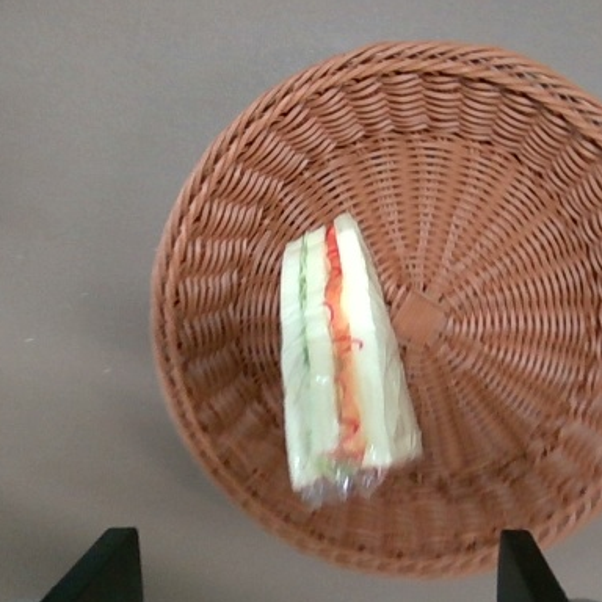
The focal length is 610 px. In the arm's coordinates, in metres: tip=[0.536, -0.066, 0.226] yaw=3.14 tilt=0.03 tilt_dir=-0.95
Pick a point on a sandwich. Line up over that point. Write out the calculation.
Sandwich: at (339, 359)
Where the gripper would land: (345, 426)
Error right in the picture ≈ -0.004 m
Error up in the picture ≈ 0.027 m
Picture right, in the arm's axes = (cos(yaw), sin(yaw)) = (cos(3.14), sin(3.14)) = (-1.000, 0.002)
Picture up, in the arm's axes = (-sin(yaw), cos(yaw)) = (-0.002, -1.000)
Move = error right · picture right + error up · picture up = -0.004 · (-1.000, 0.002) + 0.027 · (-0.002, -1.000) = (0.004, -0.027) m
New position = tip + move = (0.536, -0.066) + (0.004, -0.027) = (0.540, -0.093) m
Length of the move = √(0.004² + (-0.027)²) = 0.027 m
Lined up before moving (within 0.02 m)? 0.027 ≥ 0.02, so no
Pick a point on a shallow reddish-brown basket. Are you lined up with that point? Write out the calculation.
Shallow reddish-brown basket: at (538, 195)
Where the gripper would land: (345, 426)
Error right in the picture ≈ 0.108 m
Error up in the picture ≈ 0.110 m
Picture right, in the arm's axes = (cos(yaw), sin(yaw)) = (cos(3.14), sin(3.14)) = (-1.000, 0.002)
Picture up, in the arm's axes = (-sin(yaw), cos(yaw)) = (-0.002, -1.000)
Move = error right · picture right + error up · picture up = 0.108 · (-1.000, 0.002) + 0.110 · (-0.002, -1.000) = (-0.108, -0.110) m
New position = tip + move = (0.536, -0.066) + (-0.108, -0.110) = (0.428, -0.176) m
Length of the move = √((-0.108)² + (-0.110)²) = 0.154 m
Lined up (within 0.02 m)? 0.154 ≥ 0.02, so no
